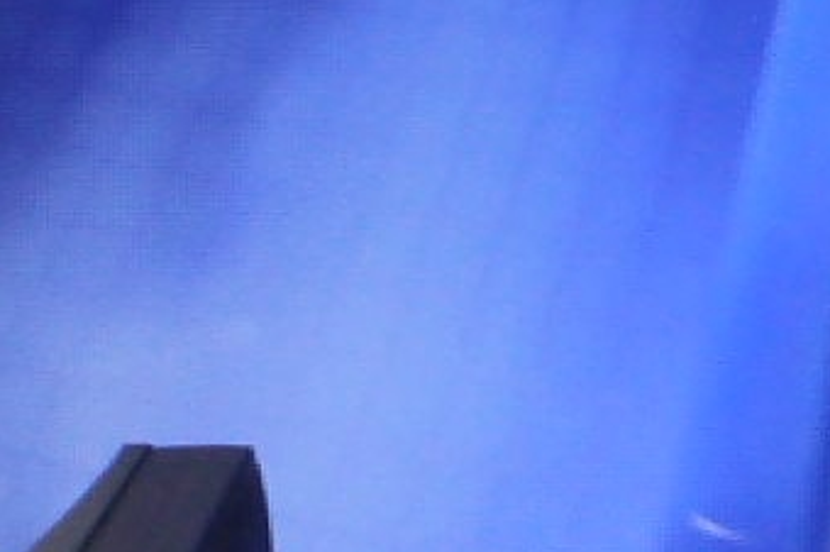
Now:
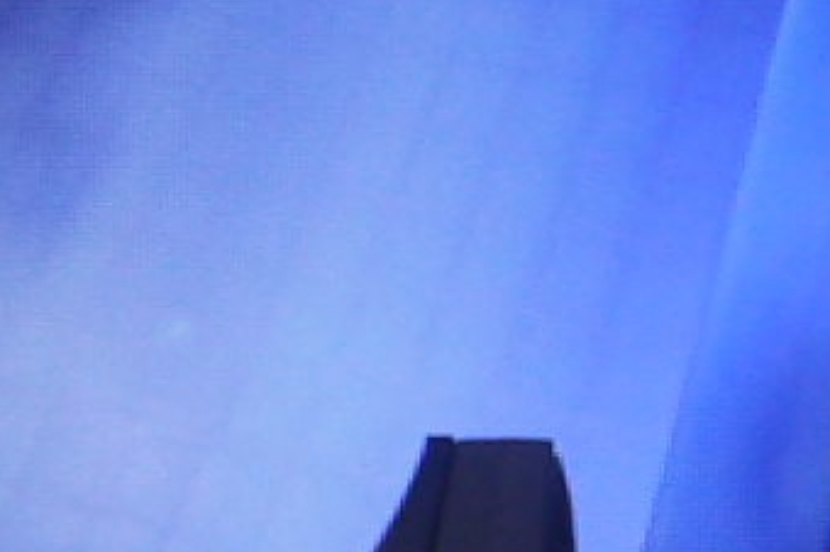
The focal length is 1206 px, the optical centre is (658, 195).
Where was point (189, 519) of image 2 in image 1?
hidden
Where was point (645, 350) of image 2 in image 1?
[643, 376]
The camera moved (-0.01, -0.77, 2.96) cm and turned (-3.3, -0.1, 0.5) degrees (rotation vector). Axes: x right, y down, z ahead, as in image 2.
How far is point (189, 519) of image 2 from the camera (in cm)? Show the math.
In image 1: hidden, so can't triangulate
Depth ≈ 26.4 cm
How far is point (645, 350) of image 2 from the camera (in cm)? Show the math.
In image 1: (643, 376)
Lens distortion: small
Corrected for the turn = (643, 376) rotated by (3.3, 0.1, -0.5) degrees = (646, 306)
Disparity in y = 306 − 350 = -44 px
Pixels from centre = 306 − 195 = 111 px
Depth = (focal length × move down − pixels from centre × move ahead) ÷ disparity = (1206 × (-0.77) − 111 × 2.96) ÷ (-44) = (-928.62 − 328.56) ÷ (-44) = -1257.18 ÷ (-44) = 28.6 cm
